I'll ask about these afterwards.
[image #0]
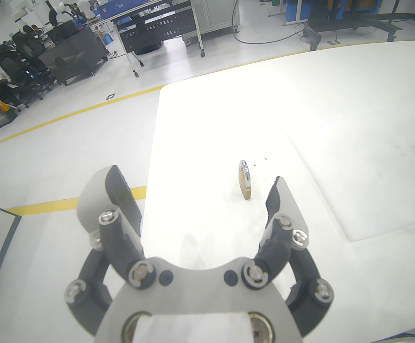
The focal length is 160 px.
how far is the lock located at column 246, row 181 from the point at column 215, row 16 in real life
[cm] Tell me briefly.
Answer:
Somewhere around 319.6 cm.
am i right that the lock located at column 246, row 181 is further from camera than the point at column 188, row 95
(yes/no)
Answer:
No
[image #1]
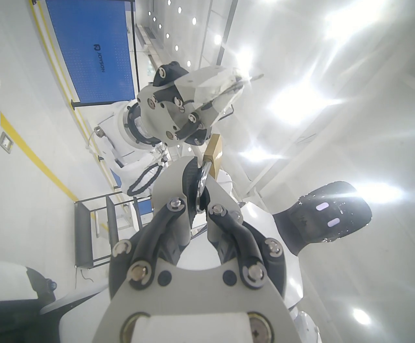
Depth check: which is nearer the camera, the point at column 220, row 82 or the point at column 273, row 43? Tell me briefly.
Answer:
The point at column 220, row 82 is closest.
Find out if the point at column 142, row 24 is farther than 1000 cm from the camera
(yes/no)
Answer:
No
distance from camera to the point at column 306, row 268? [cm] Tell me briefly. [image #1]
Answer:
Estimated at 328.3 cm.
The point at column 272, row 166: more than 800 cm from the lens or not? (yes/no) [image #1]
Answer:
No
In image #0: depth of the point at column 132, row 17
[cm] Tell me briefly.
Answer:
It's 190.7 cm away.
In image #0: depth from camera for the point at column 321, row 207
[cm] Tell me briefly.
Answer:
21.4 cm, roughly.
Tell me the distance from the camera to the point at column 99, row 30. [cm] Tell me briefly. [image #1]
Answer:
I'd say 196.9 cm.
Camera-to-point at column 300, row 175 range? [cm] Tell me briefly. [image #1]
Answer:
Approximately 321.5 cm.
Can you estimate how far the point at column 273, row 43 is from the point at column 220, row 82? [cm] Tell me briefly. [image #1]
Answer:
Roughly 427.4 cm in a straight line.
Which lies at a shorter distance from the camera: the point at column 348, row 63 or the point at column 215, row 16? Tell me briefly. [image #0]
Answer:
The closer one is the point at column 348, row 63.
